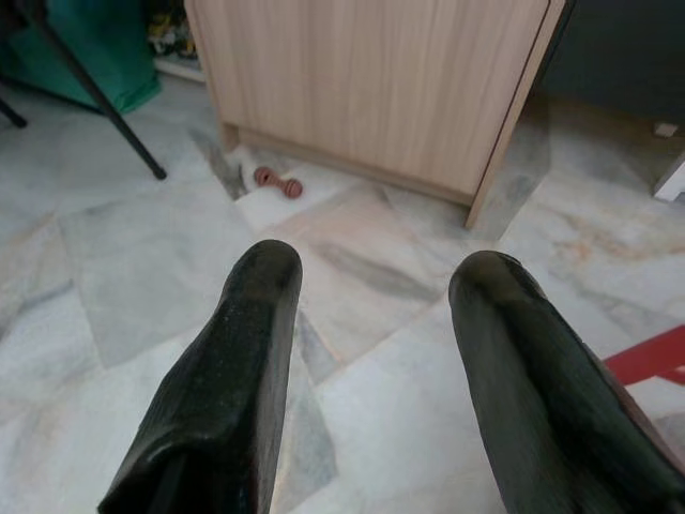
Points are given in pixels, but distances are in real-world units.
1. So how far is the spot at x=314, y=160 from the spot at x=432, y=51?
roughly 380 mm
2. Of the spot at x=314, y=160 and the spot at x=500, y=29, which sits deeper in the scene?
the spot at x=314, y=160
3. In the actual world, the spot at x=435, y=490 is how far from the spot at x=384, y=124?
roughly 595 mm
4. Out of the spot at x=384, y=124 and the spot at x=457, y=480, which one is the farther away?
the spot at x=384, y=124
